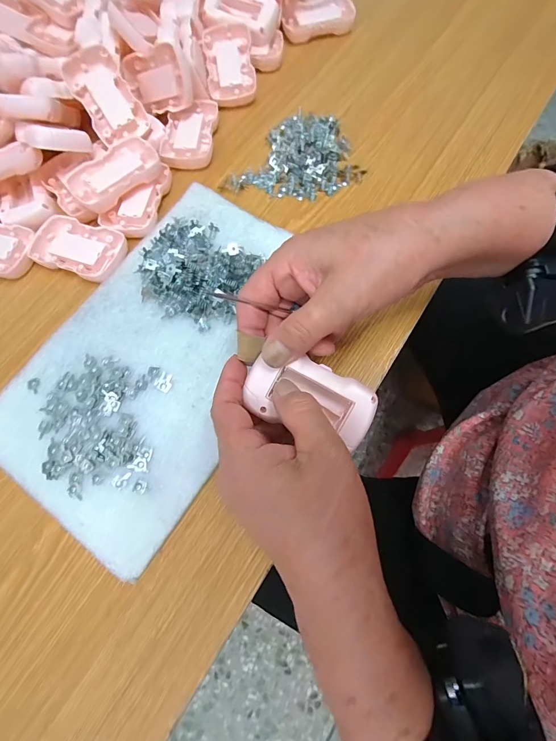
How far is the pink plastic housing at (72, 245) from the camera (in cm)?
33.6
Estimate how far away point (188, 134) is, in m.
0.37
